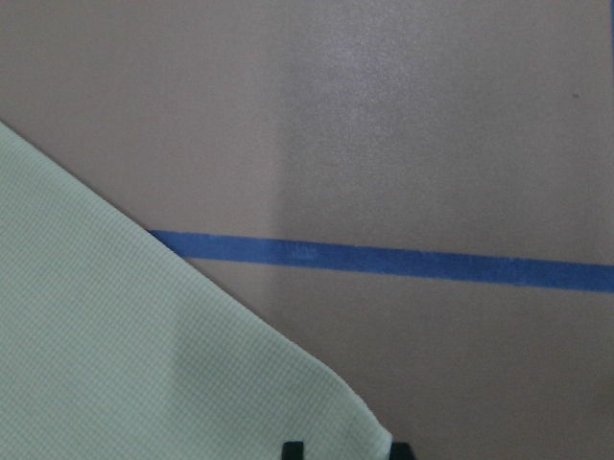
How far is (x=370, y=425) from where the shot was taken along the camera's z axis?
0.494 feet

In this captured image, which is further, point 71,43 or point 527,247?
point 71,43

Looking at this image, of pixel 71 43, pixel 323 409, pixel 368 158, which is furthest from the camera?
pixel 71 43

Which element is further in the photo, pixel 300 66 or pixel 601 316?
pixel 300 66

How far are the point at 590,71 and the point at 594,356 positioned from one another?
0.360 feet

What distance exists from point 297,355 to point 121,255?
0.261 ft

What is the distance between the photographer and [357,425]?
0.496 feet

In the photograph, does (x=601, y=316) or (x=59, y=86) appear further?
(x=59, y=86)

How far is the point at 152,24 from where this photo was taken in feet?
0.65

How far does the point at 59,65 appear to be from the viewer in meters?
0.20

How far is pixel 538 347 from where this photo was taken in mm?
157

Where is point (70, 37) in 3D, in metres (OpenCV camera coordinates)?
(-0.107, -0.086, 0.199)

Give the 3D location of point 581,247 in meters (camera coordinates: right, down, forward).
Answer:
(0.100, 0.007, 0.162)

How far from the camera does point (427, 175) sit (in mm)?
172

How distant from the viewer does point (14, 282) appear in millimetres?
177

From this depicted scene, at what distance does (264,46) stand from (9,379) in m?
0.17

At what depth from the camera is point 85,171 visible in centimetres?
18.6

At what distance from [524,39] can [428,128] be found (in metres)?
0.06

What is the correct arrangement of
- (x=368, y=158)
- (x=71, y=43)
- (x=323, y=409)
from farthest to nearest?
1. (x=71, y=43)
2. (x=368, y=158)
3. (x=323, y=409)

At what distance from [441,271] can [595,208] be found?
6.2cm

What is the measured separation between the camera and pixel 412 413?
15.6 cm

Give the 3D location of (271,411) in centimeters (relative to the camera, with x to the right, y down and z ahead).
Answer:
(-1.3, 6.4, 15.6)

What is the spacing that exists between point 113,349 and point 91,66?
122mm
